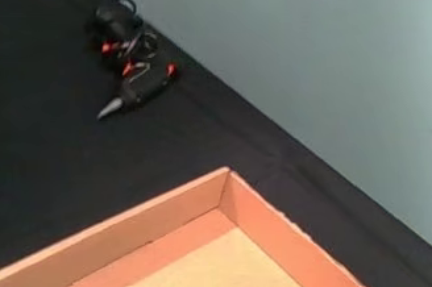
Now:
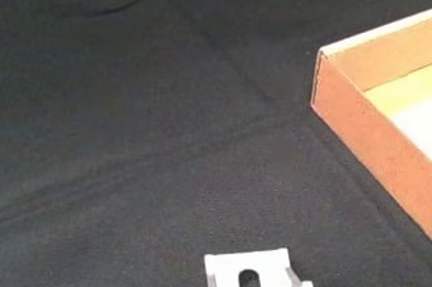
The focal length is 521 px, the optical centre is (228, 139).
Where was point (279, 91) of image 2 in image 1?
out of view
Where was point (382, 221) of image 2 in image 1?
out of view
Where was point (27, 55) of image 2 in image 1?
out of view
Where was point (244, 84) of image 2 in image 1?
out of view
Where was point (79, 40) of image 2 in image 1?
out of view
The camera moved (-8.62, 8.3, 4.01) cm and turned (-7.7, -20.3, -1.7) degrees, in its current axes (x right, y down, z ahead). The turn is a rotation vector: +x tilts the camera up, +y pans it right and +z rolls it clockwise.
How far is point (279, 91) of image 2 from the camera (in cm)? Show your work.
In image 1: out of view, so can't triangulate
Estimated depth ≈ 29.9 cm
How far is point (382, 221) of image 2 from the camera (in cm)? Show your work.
In image 1: out of view, so can't triangulate
Estimated depth ≈ 24.0 cm
